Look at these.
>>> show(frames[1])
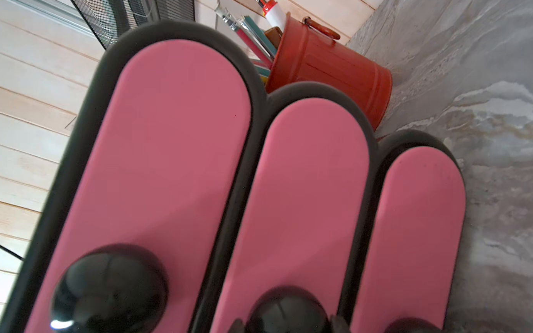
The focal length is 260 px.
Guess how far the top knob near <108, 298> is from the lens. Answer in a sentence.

The distance from the camera to the top knob near <108, 298> comes out to 0.080 m.

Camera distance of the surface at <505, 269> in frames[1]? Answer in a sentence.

The surface at <505, 269> in frames[1] is at a depth of 0.105 m.

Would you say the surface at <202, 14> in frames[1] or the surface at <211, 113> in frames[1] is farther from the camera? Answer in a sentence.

Of the surface at <202, 14> in frames[1] and the surface at <211, 113> in frames[1], the more distant from the viewpoint is the surface at <202, 14> in frames[1].

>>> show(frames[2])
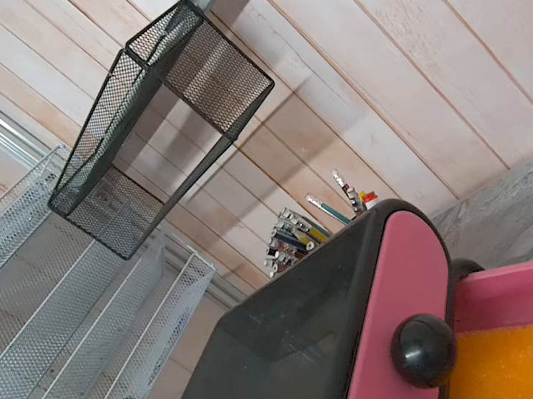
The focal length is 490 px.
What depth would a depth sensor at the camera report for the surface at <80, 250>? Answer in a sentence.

From the look of it, the surface at <80, 250> is 0.814 m from the camera.

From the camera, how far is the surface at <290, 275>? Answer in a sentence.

From the lens, the surface at <290, 275> is about 0.330 m away.

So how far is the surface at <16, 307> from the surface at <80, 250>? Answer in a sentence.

The surface at <16, 307> and the surface at <80, 250> are 0.120 m apart.

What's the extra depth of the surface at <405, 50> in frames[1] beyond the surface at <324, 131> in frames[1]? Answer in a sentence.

The front-to-back separation from the surface at <324, 131> in frames[1] back to the surface at <405, 50> in frames[1] is 0.140 m.

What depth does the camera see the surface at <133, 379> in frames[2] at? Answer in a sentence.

The surface at <133, 379> in frames[2] has a depth from the camera of 0.734 m.

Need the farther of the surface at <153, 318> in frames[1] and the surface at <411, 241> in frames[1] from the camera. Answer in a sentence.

When the surface at <153, 318> in frames[1] and the surface at <411, 241> in frames[1] are compared by camera distance, the farther is the surface at <411, 241> in frames[1].

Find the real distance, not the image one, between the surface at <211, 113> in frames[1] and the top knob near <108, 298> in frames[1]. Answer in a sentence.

The straight-line distance between the surface at <211, 113> in frames[1] and the top knob near <108, 298> in frames[1] is 0.068 m.

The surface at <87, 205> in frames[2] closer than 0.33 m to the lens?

nope

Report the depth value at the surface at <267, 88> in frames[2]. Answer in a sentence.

The z-distance from the camera to the surface at <267, 88> in frames[2] is 0.571 m.

